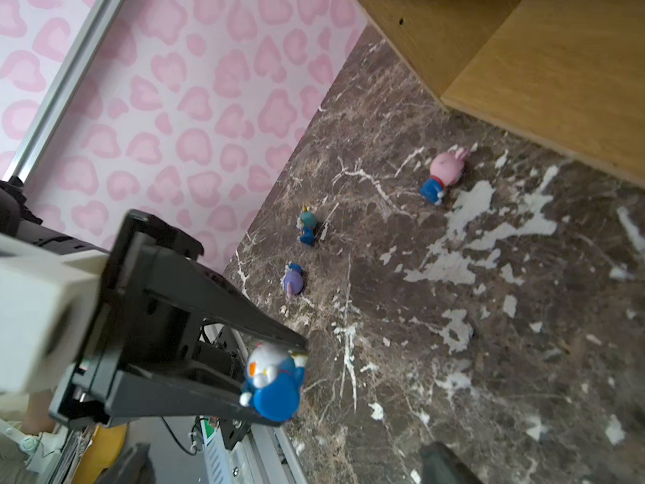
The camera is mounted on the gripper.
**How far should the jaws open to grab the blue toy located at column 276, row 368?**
0.9 in

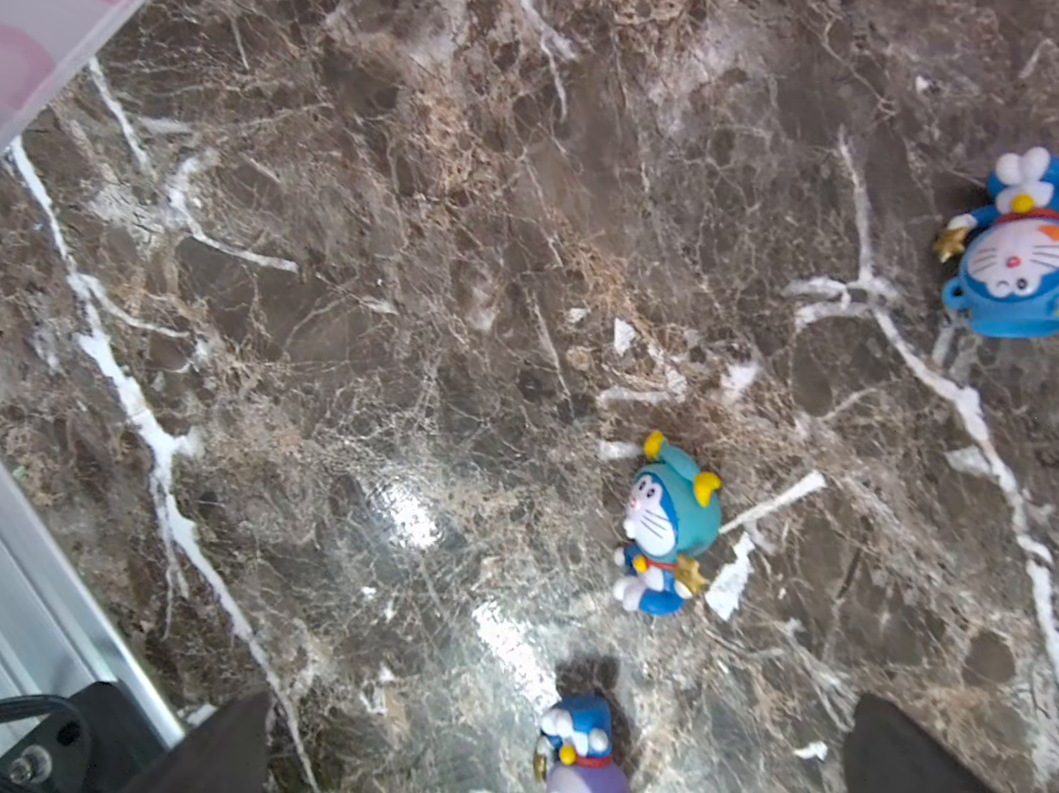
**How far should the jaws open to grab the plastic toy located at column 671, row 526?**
1.1 in

